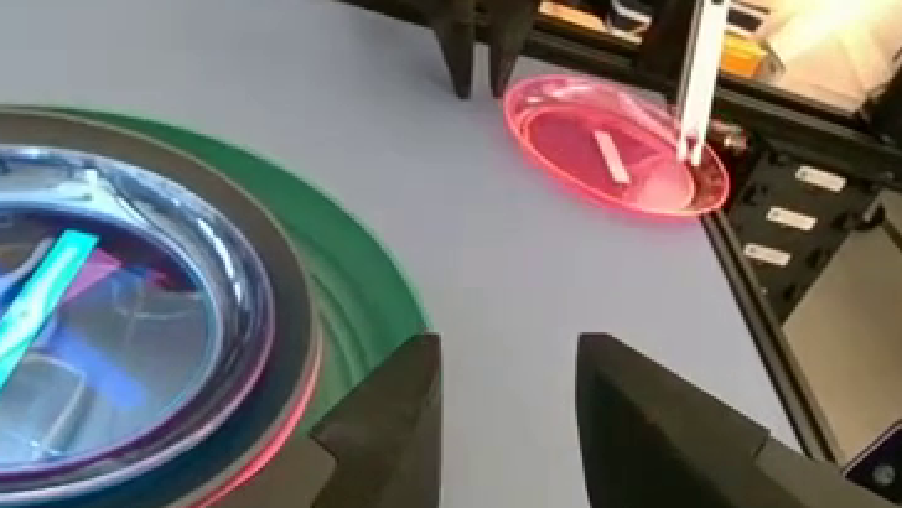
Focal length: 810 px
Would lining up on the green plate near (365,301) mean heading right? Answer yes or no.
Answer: no
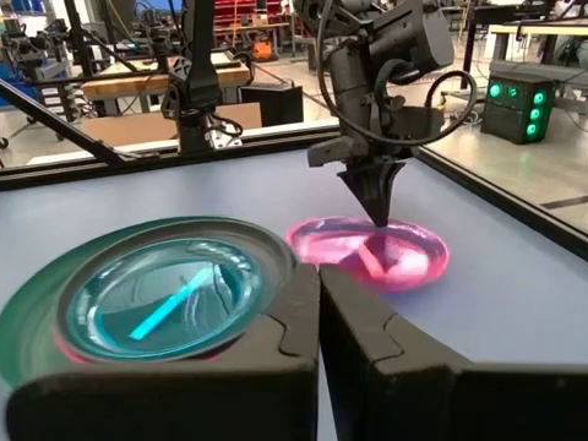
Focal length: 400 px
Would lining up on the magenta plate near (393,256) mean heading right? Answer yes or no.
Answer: yes
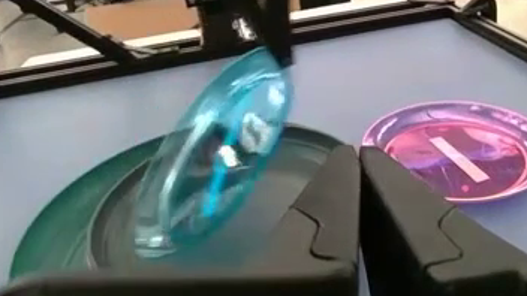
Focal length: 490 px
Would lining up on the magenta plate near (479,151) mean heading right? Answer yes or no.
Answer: yes
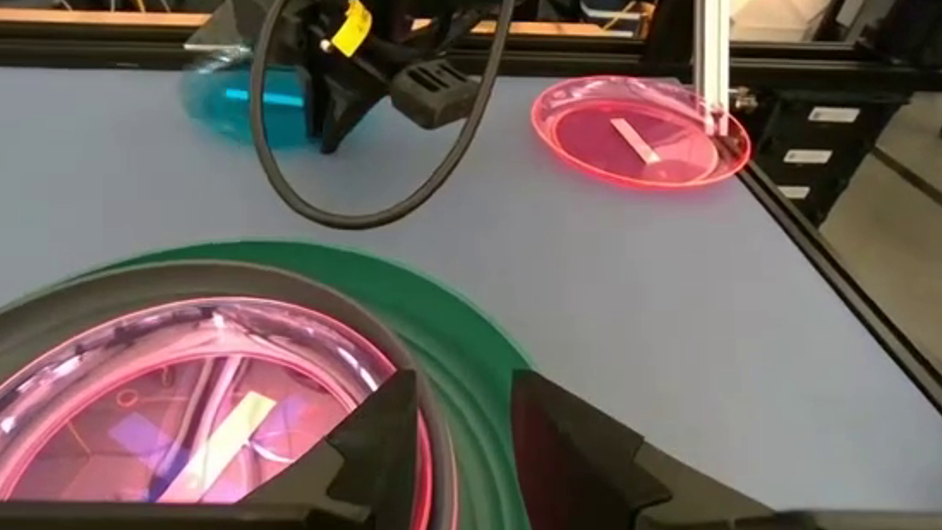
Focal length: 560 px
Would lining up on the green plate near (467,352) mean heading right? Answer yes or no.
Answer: yes
